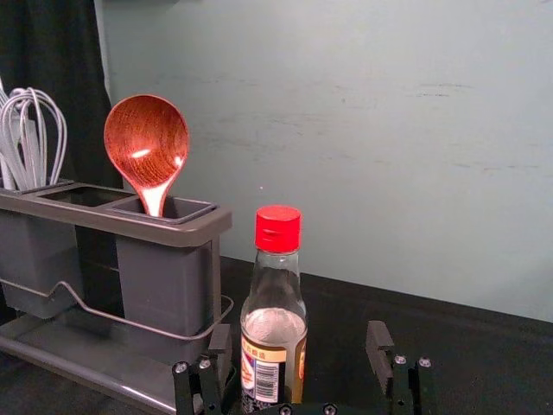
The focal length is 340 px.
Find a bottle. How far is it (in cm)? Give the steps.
Location: (275, 325)
Edges: (242, 309), (306, 309)
Size in pixels = 306 − 242 = 64 px
Physical size ≈ 4.4 cm
Distance from the camera = focal length × physical size / size in pixels = 340 × 4.4 / 64 = 23.4 cm
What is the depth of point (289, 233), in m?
0.207
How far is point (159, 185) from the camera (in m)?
0.266
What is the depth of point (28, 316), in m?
0.345
